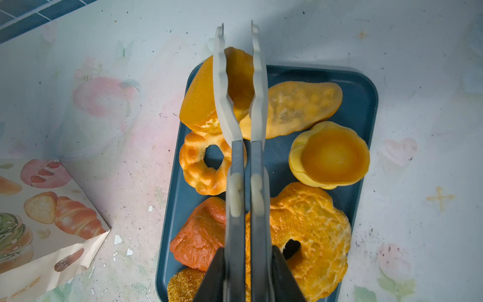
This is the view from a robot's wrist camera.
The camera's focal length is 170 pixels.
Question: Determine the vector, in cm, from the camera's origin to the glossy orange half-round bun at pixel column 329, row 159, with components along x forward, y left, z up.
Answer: (17.8, -8.8, -0.2)

